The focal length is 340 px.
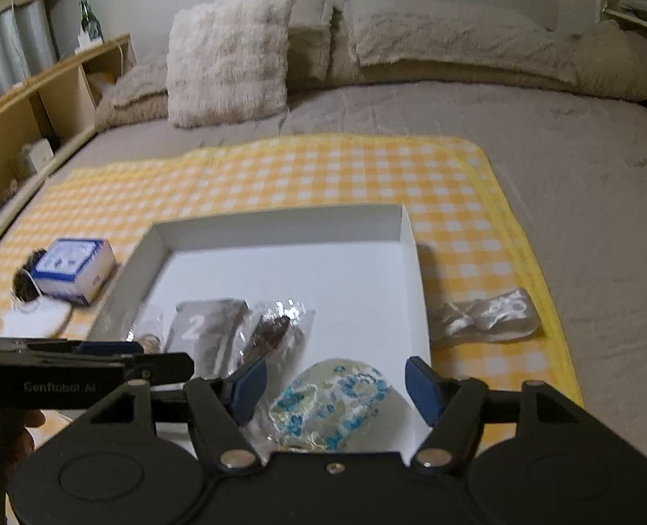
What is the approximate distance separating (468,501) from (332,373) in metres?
0.195

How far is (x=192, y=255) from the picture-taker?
16.04 inches

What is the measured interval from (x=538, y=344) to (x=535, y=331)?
0.015m

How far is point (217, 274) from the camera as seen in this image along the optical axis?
37.7cm

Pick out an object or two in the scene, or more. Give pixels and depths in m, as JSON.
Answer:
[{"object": "bed", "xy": [579, 182], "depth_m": 0.423}, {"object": "pale headband", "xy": [485, 318], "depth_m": 0.270}, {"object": "floral pouch", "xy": [331, 404], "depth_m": 0.205}, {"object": "yellow checked cloth", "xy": [331, 170], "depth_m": 0.512}]

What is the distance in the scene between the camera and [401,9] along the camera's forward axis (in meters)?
0.758

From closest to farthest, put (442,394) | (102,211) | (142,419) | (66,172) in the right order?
(142,419), (442,394), (102,211), (66,172)

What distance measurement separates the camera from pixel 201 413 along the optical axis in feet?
0.233

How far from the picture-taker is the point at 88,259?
373 millimetres

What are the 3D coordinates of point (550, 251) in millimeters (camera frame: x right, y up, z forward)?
(270, 16, 335)

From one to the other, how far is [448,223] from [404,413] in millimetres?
246

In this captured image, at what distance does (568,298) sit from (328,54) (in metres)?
0.837

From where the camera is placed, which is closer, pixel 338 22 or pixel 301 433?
pixel 301 433

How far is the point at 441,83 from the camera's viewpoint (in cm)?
78.8

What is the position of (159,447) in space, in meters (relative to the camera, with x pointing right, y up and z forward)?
(-0.033, -0.036, 0.053)

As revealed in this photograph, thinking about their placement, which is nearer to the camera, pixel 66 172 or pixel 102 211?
pixel 102 211

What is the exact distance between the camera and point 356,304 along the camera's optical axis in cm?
32.2

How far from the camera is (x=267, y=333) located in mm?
291
